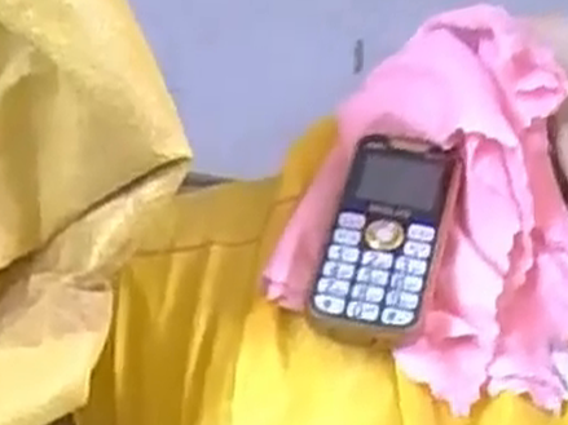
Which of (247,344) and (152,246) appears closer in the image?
(247,344)

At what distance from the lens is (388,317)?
0.486 meters

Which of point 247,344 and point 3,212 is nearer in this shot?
point 3,212

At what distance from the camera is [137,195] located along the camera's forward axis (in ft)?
1.471

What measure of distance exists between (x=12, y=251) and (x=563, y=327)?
0.910ft

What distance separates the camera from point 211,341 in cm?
51.6

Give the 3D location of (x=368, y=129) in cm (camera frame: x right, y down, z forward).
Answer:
(4.8, -4.6, 57.9)

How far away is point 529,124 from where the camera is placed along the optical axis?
0.562 meters

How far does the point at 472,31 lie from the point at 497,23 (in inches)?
0.65

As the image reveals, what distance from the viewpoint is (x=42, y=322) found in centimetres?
43.6

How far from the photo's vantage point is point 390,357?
0.488 m

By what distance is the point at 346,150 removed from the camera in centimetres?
57.9

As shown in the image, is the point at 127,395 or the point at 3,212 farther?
the point at 127,395

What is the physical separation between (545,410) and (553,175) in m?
0.143

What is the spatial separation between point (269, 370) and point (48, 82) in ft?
0.543

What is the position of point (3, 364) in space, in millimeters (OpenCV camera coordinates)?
(-112, 62, 427)

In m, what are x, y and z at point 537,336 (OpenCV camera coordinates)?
(0.131, 0.064, 0.517)

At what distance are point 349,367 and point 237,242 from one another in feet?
0.343

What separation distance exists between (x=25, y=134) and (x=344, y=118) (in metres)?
0.204

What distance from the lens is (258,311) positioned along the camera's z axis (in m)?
0.510

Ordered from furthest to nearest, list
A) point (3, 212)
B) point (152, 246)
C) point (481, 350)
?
point (152, 246), point (481, 350), point (3, 212)

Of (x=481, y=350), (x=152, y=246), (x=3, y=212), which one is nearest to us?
(x=3, y=212)

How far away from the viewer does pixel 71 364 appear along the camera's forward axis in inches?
16.99
